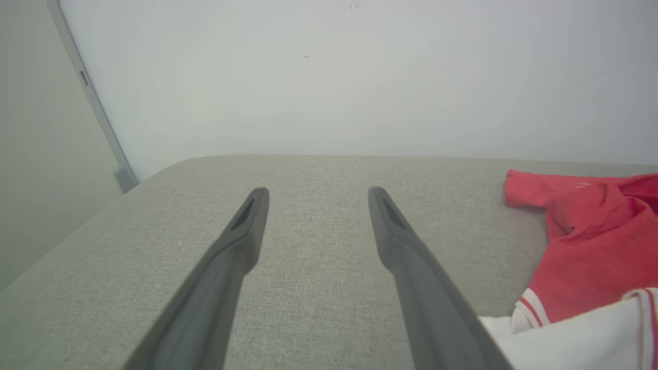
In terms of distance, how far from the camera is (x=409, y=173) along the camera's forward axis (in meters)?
0.388

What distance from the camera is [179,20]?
1.868 feet

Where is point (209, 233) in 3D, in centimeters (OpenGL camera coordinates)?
(-13.7, -6.6, -29.3)

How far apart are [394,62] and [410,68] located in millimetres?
40

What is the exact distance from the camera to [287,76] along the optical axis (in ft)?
1.975

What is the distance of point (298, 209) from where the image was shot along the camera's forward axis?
318mm

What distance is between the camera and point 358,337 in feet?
0.611

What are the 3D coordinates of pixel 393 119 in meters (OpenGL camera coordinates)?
(0.165, 0.143, -0.617)

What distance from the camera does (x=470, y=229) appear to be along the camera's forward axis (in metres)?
0.269

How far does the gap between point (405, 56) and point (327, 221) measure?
439mm

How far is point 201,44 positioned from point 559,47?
2.599 feet

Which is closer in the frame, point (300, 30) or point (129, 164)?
point (300, 30)

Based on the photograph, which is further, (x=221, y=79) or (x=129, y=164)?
(x=129, y=164)

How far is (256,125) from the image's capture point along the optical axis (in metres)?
0.677

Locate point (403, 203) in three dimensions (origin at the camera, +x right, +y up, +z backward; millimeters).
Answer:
(97, -33, -316)

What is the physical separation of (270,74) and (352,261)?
20.33 inches

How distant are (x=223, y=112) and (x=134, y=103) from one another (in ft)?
0.875

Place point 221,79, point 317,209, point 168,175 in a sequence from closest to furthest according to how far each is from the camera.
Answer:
1. point 317,209
2. point 168,175
3. point 221,79

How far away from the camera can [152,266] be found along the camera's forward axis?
257mm

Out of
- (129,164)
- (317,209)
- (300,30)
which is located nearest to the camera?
(317,209)

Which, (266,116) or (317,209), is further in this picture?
(266,116)

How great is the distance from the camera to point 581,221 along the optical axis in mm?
201

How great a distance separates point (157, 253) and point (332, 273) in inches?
7.75
